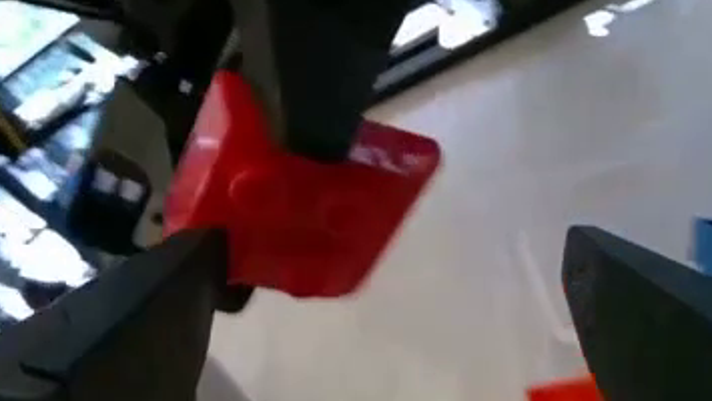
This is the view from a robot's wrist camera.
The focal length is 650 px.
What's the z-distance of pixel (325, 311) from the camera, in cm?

roughly 46.5 cm

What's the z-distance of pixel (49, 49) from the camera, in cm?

roughly 340.2 cm

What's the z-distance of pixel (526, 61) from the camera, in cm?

roughly 54.3 cm

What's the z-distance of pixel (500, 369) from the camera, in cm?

roughly 34.8 cm

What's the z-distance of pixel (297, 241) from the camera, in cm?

roughly 11.2 cm

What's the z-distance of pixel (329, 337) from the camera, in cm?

roughly 44.1 cm

